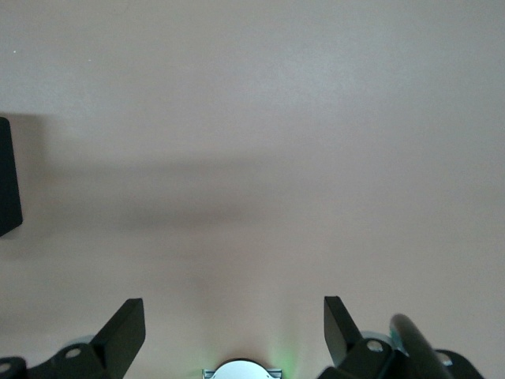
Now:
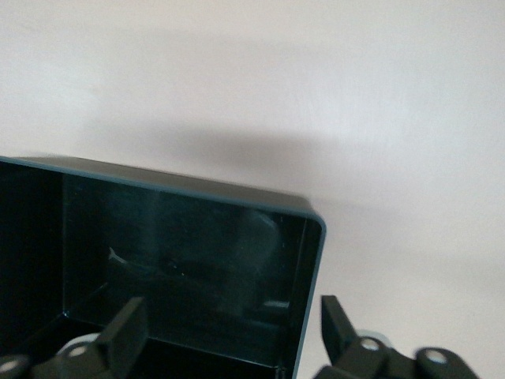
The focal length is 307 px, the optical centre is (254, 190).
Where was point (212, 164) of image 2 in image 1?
[254, 76]
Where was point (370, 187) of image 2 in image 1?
[352, 69]
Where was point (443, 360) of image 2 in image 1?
on the gripper
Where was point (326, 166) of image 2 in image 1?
[324, 62]
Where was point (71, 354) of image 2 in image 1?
on the gripper
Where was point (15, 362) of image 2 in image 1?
on the gripper
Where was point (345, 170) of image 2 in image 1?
[335, 62]
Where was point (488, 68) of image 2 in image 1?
out of view
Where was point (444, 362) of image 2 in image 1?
on the gripper
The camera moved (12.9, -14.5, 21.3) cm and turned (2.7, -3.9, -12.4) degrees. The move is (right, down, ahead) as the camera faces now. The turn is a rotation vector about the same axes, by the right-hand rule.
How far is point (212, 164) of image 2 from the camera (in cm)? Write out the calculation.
Same point in image 1: (254, 76)
Lens distortion: small
Corrected for the turn = (254, 76) rotated by (-2.7, 3.9, 12.4) degrees = (297, 96)
Parallax in x = 297 − 212 = 85 px
Pixels from centre = 297 − 254 = 43 px
Depth = (focal length × move right − pixels from centre × move ahead) / parallax = (307 × 12.9 − 43 × 21.3) / 85 = (3960.3 − 915.9) / 85 = 3044.4 / 85 = 35.8 cm
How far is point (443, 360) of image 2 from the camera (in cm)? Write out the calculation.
Same point in image 1: it moves with the camera, so can't triangulate
Depth by eye ≈ 9.3 cm
